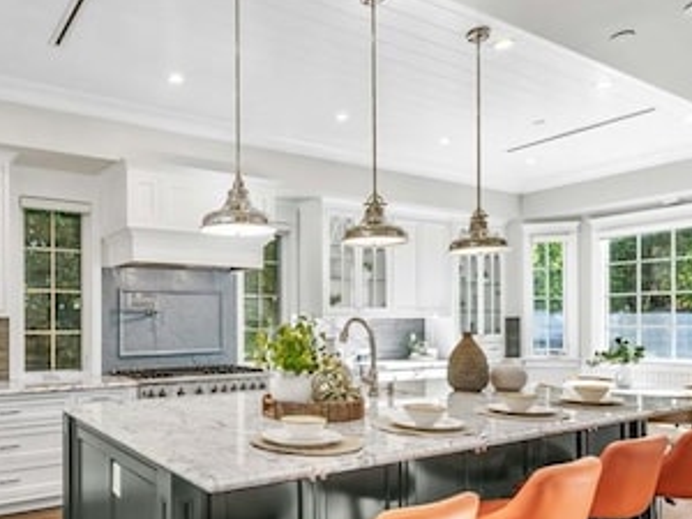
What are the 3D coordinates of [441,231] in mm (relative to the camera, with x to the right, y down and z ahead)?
(966, -259, 7101)

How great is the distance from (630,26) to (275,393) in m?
2.20

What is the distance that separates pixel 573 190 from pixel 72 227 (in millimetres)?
5462

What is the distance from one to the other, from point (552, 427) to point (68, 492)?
2.14 metres

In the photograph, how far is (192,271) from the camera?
5044mm

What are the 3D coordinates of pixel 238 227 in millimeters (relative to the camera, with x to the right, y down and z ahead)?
(-524, -144, 2771)

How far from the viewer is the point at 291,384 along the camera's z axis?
7.81 ft

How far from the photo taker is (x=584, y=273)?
25.0ft

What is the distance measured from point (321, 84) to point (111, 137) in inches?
61.5

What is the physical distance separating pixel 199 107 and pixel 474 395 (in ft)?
9.20

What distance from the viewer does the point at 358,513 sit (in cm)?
211

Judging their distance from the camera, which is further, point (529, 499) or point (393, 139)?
point (393, 139)

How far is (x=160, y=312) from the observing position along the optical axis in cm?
482

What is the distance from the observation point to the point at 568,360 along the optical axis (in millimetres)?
7481

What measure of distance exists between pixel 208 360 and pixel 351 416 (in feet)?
9.73

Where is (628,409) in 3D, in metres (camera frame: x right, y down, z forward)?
(1.20, 0.69, 2.92)

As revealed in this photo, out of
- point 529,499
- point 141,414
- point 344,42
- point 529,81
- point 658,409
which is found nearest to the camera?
point 529,499

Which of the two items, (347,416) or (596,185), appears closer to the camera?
(347,416)

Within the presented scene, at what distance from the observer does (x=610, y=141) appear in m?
6.14

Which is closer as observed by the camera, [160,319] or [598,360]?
[160,319]

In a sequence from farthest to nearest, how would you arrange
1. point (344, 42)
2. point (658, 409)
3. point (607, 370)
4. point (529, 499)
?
point (607, 370), point (344, 42), point (658, 409), point (529, 499)

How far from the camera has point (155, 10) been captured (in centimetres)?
302

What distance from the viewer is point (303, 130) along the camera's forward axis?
16.9ft
